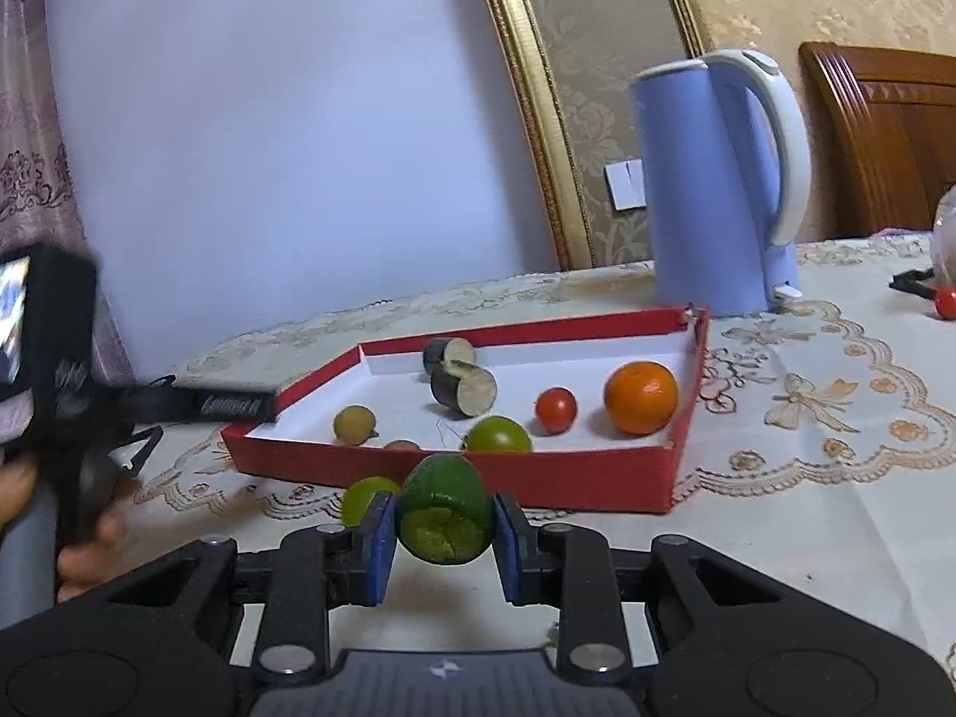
Operator: Determine which object is narrower in real life: the small red tomato near (x=556, y=408) or the blue kettle.
Robot: The small red tomato.
Operator: which way does the small red tomato near (x=556, y=408) need to move to get to the blue kettle? left or right?
Robot: Right.
Operator: quick one: in the image, would the blue kettle go down or up to get to the tray near (x=591, y=466)?
Robot: Down.
Operator: The blue kettle stays put while the tray near (x=591, y=466) is moved to it. Is that move closer to the camera or farther from the camera?
Robot: Farther.
Operator: The small red tomato near (x=556, y=408) doesn't move. Which direction in the frame, up or down, does the blue kettle have to travel to reach it?
Robot: Down.
